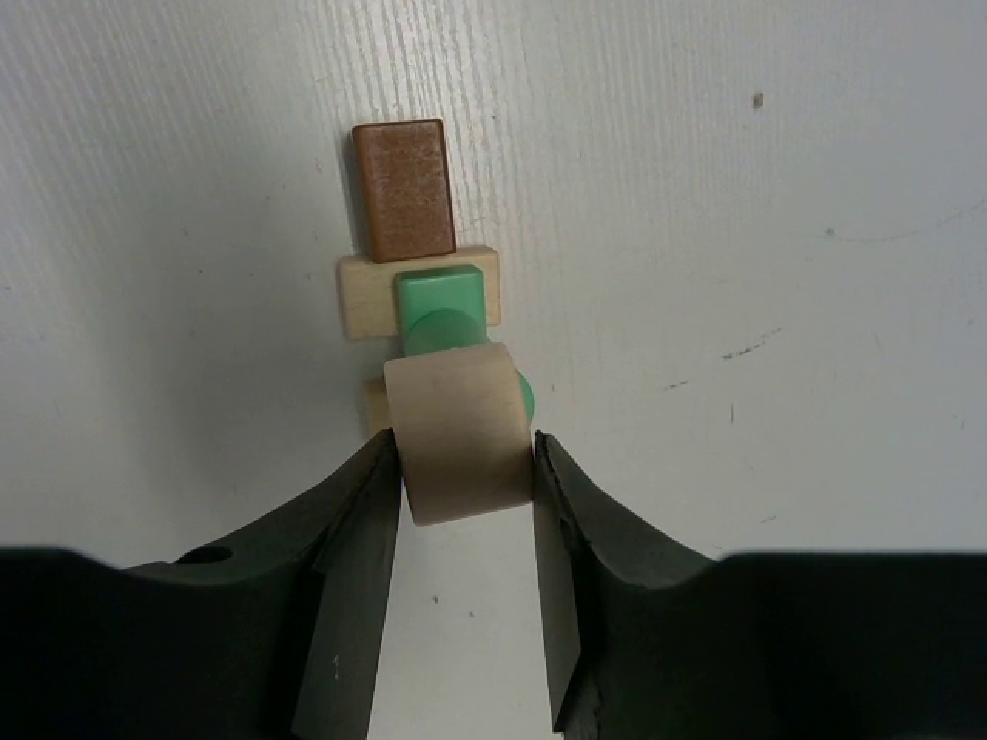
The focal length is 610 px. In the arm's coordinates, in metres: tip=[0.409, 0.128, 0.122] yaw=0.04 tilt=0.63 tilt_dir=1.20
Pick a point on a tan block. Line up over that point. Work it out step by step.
Tan block: pixel (457, 401)
Going straight down, the gripper lands at: (468, 446)
Gap right in the image: about -0.004 m
Gap up in the image: about 0.015 m
Image right, in the arm's axes = (cos(yaw), sin(yaw)) = (cos(0.04), sin(0.04)) = (0.999, 0.040)
Image up, in the arm's axes = (-sin(yaw), cos(yaw)) = (-0.040, 0.999)
Move = gap right * image right + gap up * image up = -0.004 * (0.999, 0.040) + 0.015 * (-0.040, 0.999) = (-0.005, 0.015) m
Target = tip + move = (0.409, 0.128) + (-0.005, 0.015) = (0.404, 0.143) m
Distance to move = sqrt((-0.005)^2 + 0.015^2) = 0.016 m
Already lined up (within 0.02 m)? 0.016 < 0.02, so yes
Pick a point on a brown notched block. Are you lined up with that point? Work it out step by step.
Brown notched block: pixel (403, 165)
Going straight down, the gripper lands at: (468, 446)
Gap right in the image: about -0.003 m
Gap up in the image: about 0.067 m
Image right, in the arm's axes = (cos(yaw), sin(yaw)) = (cos(0.04), sin(0.04)) = (0.999, 0.040)
Image up, in the arm's axes = (-sin(yaw), cos(yaw)) = (-0.040, 0.999)
Move = gap right * image right + gap up * image up = -0.003 * (0.999, 0.040) + 0.067 * (-0.040, 0.999) = (-0.006, 0.067) m
Target = tip + move = (0.409, 0.128) + (-0.006, 0.067) = (0.403, 0.195) m
Distance to move = sqrt((-0.006)^2 + 0.067^2) = 0.067 m
Lined up (within 0.02 m)? 0.067 >= 0.02, so no
